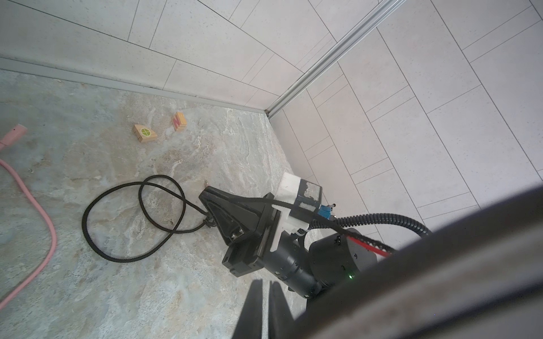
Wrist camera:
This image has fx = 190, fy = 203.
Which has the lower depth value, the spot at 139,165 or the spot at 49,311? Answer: spot at 49,311
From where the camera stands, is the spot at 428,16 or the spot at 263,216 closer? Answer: spot at 263,216
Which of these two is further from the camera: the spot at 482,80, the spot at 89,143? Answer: spot at 482,80
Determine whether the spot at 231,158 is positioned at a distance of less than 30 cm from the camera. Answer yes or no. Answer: No.
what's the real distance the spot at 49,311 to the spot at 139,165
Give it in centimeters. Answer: 21.2
